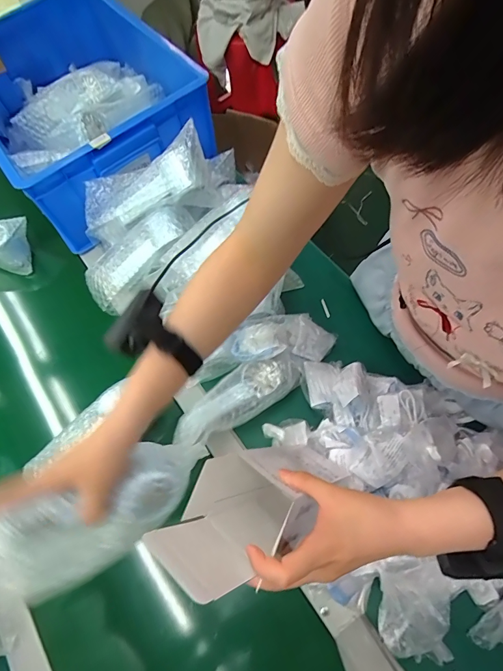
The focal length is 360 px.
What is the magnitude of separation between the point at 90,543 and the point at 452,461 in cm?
39.7

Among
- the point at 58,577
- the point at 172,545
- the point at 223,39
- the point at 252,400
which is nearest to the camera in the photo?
the point at 172,545

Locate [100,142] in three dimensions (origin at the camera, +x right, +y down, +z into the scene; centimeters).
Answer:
(-22.6, -28.4, 56.4)

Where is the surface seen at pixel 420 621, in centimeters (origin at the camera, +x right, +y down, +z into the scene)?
(15.1, 25.8, 31.0)

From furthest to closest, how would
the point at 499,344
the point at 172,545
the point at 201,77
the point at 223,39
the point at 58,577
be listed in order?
the point at 223,39 > the point at 201,77 > the point at 58,577 > the point at 172,545 > the point at 499,344

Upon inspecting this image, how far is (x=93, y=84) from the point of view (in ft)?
2.21

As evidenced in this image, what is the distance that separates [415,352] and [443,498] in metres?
0.19

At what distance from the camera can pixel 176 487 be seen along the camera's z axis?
351mm

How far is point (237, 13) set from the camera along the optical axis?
1.16 m

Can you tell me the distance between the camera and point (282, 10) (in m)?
1.24

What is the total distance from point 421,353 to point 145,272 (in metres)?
0.40

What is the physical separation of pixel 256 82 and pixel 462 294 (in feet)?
5.08

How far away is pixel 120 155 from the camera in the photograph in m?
0.59

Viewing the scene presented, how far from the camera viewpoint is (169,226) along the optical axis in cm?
55.1

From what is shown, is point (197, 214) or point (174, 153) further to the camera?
point (197, 214)

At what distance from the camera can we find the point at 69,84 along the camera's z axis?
66.5 centimetres

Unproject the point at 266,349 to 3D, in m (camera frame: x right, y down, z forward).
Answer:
(0.018, 0.020, 0.460)

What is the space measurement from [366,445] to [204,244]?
0.33 m

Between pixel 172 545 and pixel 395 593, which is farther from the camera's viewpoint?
pixel 395 593

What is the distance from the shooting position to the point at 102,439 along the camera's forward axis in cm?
32.3

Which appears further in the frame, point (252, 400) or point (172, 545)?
point (252, 400)

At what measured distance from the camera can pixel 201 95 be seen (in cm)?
61.3

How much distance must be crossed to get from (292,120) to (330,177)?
43 millimetres
